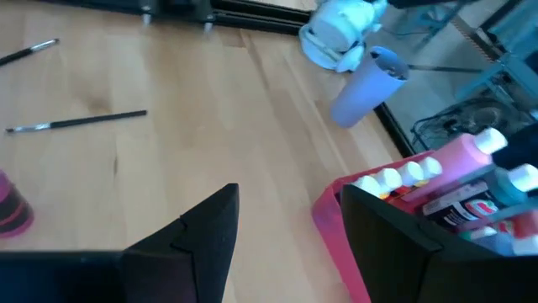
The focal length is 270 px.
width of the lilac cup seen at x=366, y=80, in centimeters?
6.7 centimeters
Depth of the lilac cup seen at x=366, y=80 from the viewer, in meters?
0.423 meters
